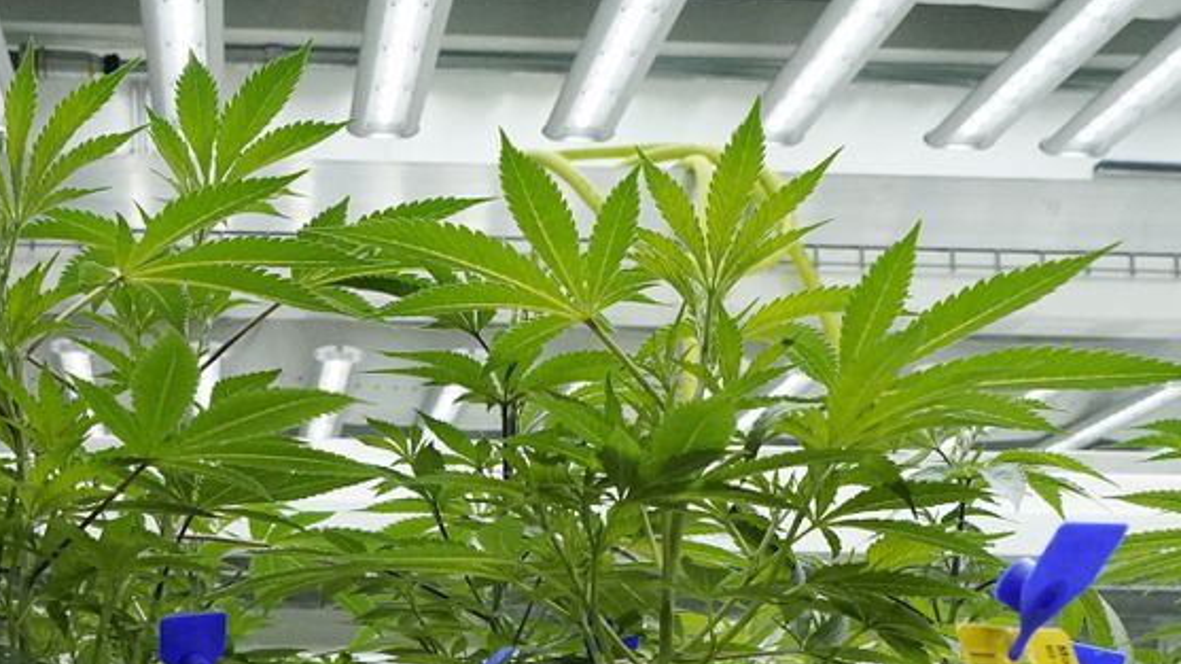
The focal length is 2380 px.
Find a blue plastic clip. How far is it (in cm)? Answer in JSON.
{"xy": [1056, 575], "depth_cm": 66.0}
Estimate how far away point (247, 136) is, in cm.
88.2
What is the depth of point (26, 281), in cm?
84.8
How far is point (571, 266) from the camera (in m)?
0.805
